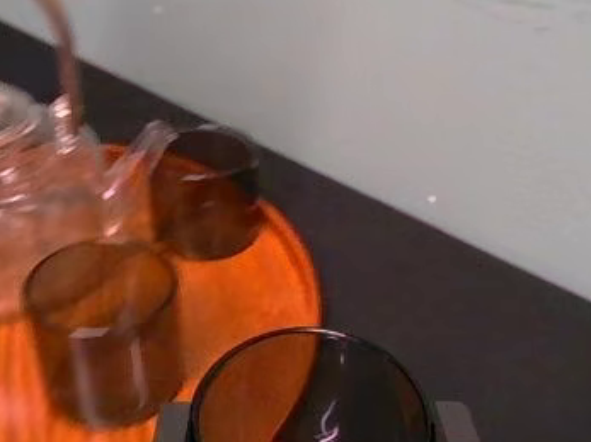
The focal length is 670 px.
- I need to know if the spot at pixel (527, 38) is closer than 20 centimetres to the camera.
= No.
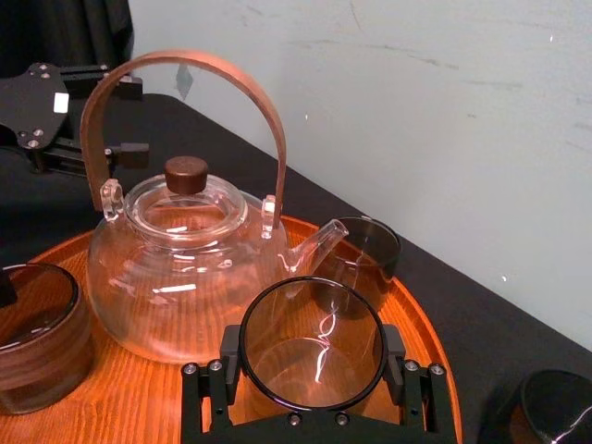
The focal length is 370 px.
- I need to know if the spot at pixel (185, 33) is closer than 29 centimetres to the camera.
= No.
